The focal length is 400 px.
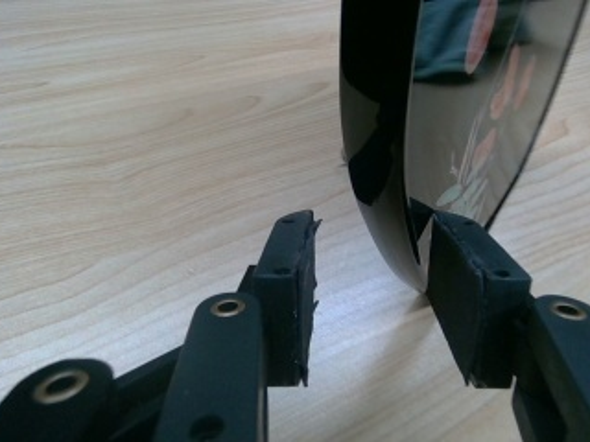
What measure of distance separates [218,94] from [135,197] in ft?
0.310

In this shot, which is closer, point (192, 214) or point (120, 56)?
point (192, 214)

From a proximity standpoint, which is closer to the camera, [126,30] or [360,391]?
[360,391]

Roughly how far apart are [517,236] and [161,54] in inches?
10.18

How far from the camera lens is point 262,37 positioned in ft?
1.020

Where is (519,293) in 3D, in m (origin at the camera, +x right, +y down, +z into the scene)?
(0.040, 0.013, 0.068)

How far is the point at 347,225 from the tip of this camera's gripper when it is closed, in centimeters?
8.0

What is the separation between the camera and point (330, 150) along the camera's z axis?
0.228m

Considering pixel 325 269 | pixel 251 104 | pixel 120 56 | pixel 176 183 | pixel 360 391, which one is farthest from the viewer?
pixel 120 56

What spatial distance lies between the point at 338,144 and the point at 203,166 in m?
0.076

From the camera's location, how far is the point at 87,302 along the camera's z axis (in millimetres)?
164

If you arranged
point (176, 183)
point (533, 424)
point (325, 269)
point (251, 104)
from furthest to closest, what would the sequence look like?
point (251, 104), point (176, 183), point (325, 269), point (533, 424)

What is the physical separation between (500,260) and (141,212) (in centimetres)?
16.5

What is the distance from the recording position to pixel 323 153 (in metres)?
0.225

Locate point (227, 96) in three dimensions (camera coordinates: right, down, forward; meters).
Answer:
(-0.042, -0.079, 0.258)

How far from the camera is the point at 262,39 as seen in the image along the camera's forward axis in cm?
30.9

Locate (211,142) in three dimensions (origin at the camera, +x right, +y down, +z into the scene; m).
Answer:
(-0.046, -0.044, 0.229)

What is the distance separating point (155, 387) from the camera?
6.5cm

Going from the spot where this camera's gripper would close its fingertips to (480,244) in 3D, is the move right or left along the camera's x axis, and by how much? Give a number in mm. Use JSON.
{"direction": "right", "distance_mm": 18}

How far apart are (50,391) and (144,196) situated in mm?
154

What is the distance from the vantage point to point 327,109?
253 mm

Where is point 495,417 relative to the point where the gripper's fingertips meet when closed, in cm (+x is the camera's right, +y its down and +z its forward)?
(5.1, 6.3, 2.4)

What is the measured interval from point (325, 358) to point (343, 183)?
0.095 metres

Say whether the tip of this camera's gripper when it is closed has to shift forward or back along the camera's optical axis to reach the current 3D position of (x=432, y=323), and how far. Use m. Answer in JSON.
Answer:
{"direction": "forward", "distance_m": 0.047}

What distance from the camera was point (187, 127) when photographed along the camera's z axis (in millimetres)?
237

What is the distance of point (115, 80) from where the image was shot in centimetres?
26.6

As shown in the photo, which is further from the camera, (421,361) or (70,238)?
(70,238)
